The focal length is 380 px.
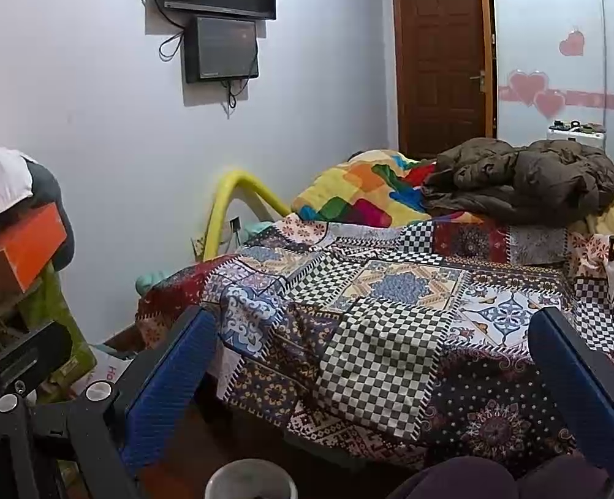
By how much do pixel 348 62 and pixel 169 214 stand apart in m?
1.77

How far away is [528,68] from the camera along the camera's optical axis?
6.295 feet

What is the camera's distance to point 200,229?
165.6cm

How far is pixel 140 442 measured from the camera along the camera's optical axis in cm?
8.7

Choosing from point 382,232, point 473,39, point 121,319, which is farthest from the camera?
point 473,39

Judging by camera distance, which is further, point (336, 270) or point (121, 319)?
point (121, 319)

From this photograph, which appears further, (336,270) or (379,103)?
(379,103)

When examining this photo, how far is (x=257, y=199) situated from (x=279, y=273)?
46.42 inches

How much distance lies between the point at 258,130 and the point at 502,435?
174.9 cm

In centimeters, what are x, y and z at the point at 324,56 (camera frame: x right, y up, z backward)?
(8.3, 124.5, -223.3)

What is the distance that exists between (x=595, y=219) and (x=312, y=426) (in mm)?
852

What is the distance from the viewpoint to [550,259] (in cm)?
77.2

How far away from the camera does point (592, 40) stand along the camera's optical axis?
5.232 ft

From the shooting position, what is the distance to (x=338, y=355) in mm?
642

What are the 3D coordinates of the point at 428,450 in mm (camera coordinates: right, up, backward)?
(178, -329, -523)

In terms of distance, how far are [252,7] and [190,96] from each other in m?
0.53

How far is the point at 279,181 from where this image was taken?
207.8 cm

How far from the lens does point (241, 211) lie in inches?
73.54

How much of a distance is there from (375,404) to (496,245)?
20.79 inches

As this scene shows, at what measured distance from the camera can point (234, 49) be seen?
1500mm

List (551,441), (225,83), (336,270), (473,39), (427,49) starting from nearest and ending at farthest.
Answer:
1. (551,441)
2. (336,270)
3. (225,83)
4. (473,39)
5. (427,49)

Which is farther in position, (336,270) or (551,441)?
(336,270)

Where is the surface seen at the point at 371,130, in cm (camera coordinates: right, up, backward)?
(51.5, 97.9, -297.1)
